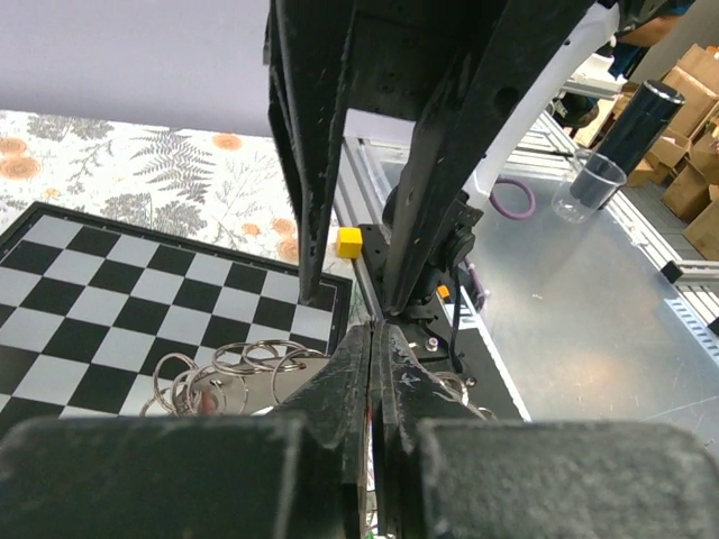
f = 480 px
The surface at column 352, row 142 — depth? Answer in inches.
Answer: 29.6 inches
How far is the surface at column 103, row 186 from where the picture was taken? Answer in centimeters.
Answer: 54.3 centimeters
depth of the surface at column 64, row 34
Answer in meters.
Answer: 0.575 meters
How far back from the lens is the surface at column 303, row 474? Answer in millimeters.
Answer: 38 millimeters
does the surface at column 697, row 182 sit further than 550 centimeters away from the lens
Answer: no
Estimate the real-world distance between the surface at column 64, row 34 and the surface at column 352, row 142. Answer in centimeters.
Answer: 38.2 centimeters
